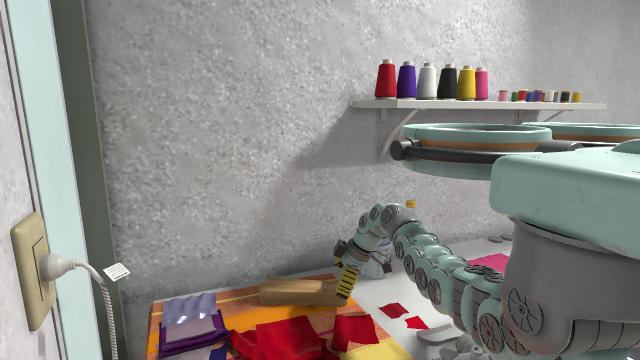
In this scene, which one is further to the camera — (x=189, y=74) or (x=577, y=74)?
(x=577, y=74)

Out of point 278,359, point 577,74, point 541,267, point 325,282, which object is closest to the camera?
point 541,267

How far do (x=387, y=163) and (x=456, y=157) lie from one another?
28.13 inches

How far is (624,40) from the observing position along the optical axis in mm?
1554

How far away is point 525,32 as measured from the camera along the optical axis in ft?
4.283

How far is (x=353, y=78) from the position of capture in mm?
1061

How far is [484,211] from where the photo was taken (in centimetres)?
141.7

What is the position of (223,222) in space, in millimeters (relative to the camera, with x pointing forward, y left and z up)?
(991, 283, -125)

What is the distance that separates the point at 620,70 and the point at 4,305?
7.302 feet

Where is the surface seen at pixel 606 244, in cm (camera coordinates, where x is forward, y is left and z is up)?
(25.3, -21.5, -4.8)

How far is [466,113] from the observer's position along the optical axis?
1.271 m

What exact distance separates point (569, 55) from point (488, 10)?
50.5 cm

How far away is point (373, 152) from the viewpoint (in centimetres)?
114.5

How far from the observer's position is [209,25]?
87.3 centimetres

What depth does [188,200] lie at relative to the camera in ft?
3.084

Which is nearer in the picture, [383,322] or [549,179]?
[549,179]

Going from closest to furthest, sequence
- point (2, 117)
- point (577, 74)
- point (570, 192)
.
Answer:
point (570, 192) → point (2, 117) → point (577, 74)

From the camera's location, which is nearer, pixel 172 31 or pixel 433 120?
pixel 172 31

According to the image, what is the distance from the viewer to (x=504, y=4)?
1238mm

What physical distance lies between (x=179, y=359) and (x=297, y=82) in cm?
75.5

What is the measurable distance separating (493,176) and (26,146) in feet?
1.755

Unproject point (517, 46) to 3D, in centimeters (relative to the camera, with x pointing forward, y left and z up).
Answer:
(130.4, -76.2, 51.5)

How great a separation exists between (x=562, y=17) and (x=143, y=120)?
5.250ft
